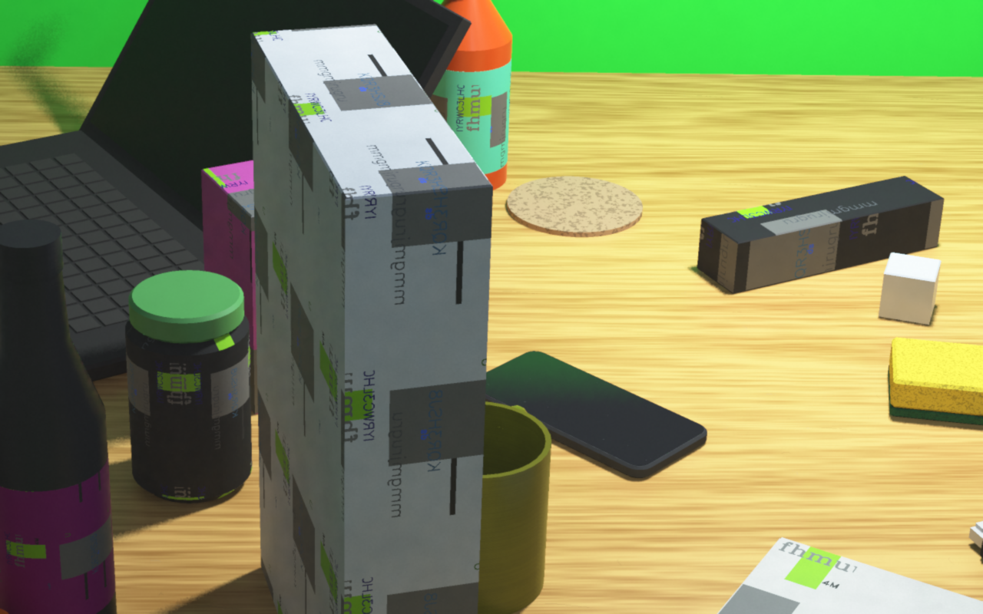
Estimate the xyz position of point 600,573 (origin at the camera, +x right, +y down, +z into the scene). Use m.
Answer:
(0.058, 0.142, 1.135)

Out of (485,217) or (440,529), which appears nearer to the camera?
(485,217)

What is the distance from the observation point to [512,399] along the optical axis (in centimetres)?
128.2

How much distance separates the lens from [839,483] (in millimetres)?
1225

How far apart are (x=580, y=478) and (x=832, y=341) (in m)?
0.245

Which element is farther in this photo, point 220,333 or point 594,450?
point 594,450

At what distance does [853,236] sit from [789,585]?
1.410 feet

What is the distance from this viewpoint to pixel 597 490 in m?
1.208

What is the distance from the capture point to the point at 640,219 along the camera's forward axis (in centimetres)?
153.9

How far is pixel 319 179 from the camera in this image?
87.4 centimetres

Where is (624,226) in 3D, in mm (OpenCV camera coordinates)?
(95, -58, 1520)

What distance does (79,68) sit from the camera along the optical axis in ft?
5.804

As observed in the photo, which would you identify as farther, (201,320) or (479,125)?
(479,125)

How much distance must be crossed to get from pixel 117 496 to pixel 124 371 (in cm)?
14.0

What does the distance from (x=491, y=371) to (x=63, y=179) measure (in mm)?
403

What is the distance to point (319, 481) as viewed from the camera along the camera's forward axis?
0.944 metres

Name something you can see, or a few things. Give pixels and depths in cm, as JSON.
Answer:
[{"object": "jar", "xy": [189, 386], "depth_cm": 114.2}, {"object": "cube", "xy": [909, 288], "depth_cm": 139.7}]

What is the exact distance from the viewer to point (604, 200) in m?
1.556
